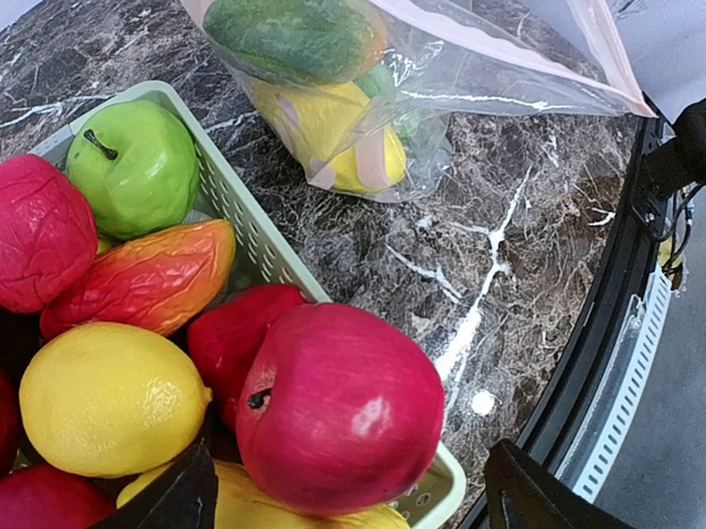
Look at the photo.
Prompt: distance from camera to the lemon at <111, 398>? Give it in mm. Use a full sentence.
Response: The lemon at <111, 398> lies at roughly 108 mm from the camera.

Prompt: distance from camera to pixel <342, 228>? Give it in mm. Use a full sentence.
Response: Pixel <342, 228> lies at roughly 276 mm from the camera.

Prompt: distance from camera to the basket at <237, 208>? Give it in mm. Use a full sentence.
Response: The basket at <237, 208> lies at roughly 195 mm from the camera.

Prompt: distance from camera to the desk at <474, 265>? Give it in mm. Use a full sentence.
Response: The desk at <474, 265> lies at roughly 290 mm from the camera.

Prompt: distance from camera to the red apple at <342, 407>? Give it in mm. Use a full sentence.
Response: The red apple at <342, 407> lies at roughly 100 mm from the camera.

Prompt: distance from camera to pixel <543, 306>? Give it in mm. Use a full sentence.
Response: Pixel <543, 306> lies at roughly 293 mm from the camera.

